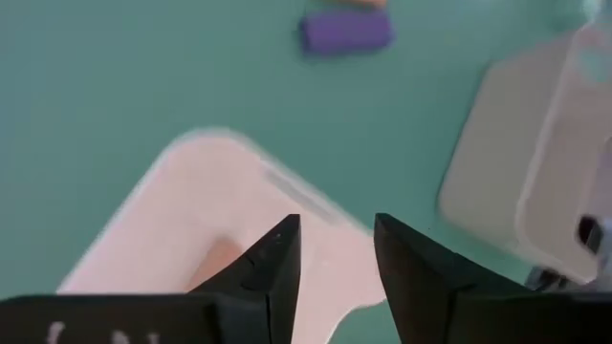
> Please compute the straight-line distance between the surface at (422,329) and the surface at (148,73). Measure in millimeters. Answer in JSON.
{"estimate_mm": 191}
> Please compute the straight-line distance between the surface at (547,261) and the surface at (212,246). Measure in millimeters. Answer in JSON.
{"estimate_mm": 257}
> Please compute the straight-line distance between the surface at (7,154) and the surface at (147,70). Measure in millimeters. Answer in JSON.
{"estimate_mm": 82}
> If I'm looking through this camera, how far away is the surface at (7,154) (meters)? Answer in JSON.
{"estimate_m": 0.157}
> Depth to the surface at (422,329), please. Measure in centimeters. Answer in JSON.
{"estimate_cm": 7.0}
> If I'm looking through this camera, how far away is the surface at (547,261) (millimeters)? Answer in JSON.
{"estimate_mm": 244}
